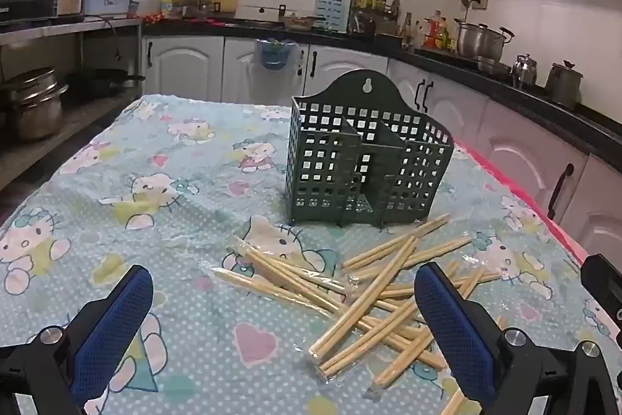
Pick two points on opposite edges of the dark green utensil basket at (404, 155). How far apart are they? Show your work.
Actual size ≈ 17.4 cm
Opposite edges: (368, 223), (371, 70)
Size in pixels = √((371 − 368)² + (223 − 70)²) = 153 px
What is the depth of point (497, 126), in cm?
69.2
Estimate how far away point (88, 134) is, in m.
1.150
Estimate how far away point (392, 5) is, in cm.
171.8
